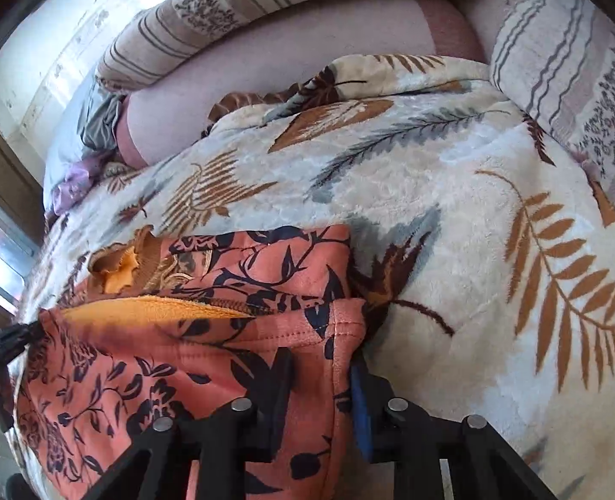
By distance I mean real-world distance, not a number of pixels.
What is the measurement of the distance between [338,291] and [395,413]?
0.077 meters

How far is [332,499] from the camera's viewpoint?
0.080 metres

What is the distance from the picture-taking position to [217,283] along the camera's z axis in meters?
0.170

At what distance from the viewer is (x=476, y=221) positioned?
0.144 metres

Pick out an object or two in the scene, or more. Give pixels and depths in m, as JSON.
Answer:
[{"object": "blanket", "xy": [461, 261], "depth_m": 0.136}]

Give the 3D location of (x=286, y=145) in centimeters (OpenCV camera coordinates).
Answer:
(-2.6, -12.8, 30.3)

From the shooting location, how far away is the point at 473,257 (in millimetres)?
135

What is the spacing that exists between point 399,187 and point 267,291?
0.129 metres

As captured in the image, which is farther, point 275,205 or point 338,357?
point 275,205

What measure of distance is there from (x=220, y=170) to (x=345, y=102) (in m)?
0.196

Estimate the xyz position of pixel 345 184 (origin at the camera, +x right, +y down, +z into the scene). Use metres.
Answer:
(0.032, -0.057, 0.221)

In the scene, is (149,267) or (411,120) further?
(411,120)

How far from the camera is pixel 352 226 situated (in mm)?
189

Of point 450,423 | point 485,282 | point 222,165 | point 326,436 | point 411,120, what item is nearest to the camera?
point 450,423

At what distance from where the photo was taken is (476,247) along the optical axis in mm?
137

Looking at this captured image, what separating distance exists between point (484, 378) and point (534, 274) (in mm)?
75

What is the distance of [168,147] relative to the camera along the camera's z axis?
1.548 feet

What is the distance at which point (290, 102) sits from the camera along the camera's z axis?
34.5 cm
